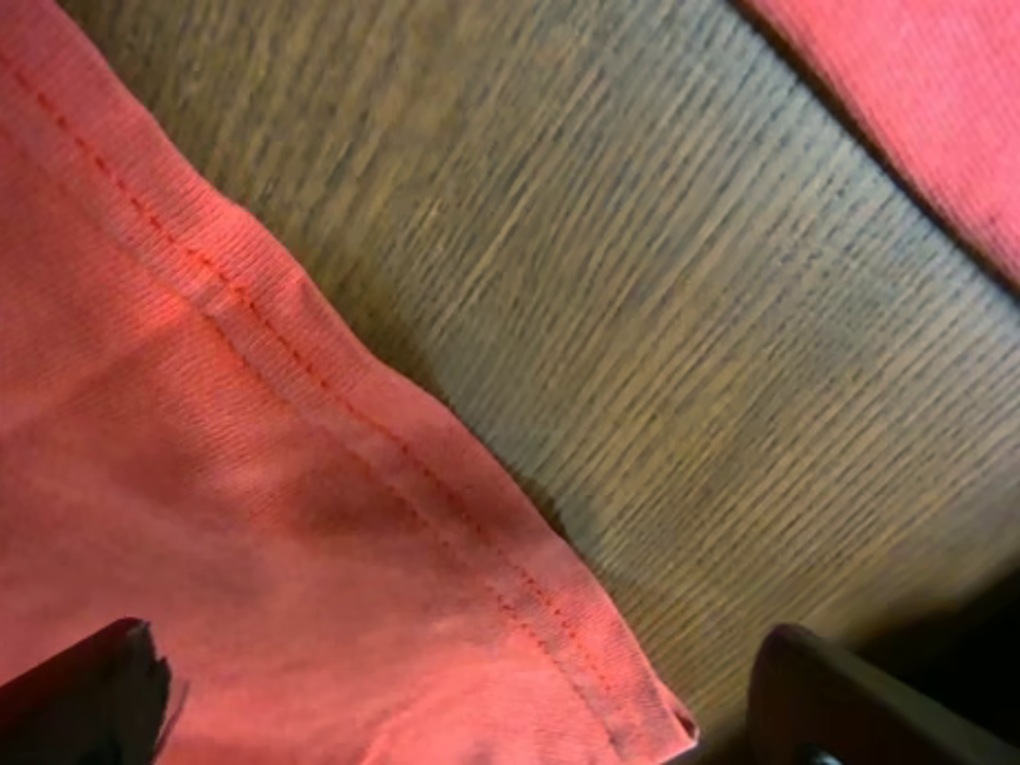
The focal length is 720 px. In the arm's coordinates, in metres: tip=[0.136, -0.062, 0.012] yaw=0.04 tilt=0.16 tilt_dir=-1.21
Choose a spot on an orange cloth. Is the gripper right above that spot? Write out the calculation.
Orange cloth: at (91, 432)
Where the gripper would land: (448, 529)
Offset right in the image ~ -0.051 m
Offset up in the image ~ 0.021 m
Image right, in the arm's axes = (cos(yaw), sin(yaw)) = (cos(0.04), sin(0.04)) = (0.999, 0.040)
Image up, in the arm's axes = (-sin(yaw), cos(yaw)) = (-0.040, 0.999)
Move = offset right * image right + offset up * image up = -0.051 * (0.999, 0.040) + 0.021 * (-0.040, 0.999) = (-0.052, 0.019) m
New position = tip + move = (0.136, -0.062) + (-0.052, 0.019) = (0.084, -0.043) m
Distance to move = sqrt((-0.052)**2 + 0.019**2) = 0.055 m
Lined up (within 0.02 m)? 0.055 >= 0.02, so no
